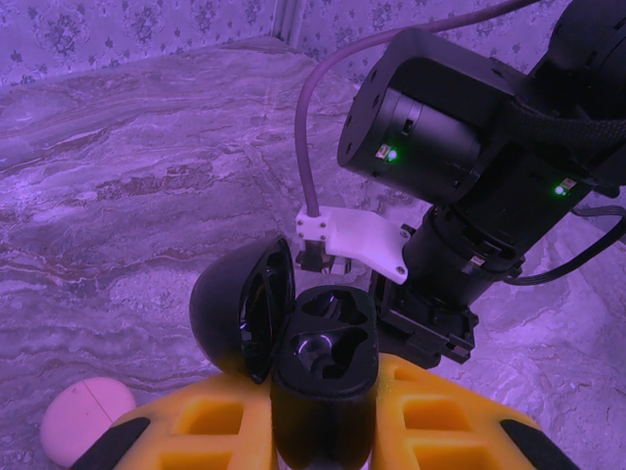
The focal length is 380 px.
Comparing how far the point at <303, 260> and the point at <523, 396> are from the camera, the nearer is the point at <303, 260>.
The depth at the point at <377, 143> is 6.6 inches.
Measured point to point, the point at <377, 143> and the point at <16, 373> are 10.5 inches apart.
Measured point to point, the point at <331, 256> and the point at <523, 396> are 9.3 inches apart.
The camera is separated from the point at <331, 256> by 9.4 inches.
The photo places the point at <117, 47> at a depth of 20.8 inches.
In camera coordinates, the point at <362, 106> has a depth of 7.1 inches.
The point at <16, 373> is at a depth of 9.6 inches.
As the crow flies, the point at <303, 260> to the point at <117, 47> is 18.8 inches.
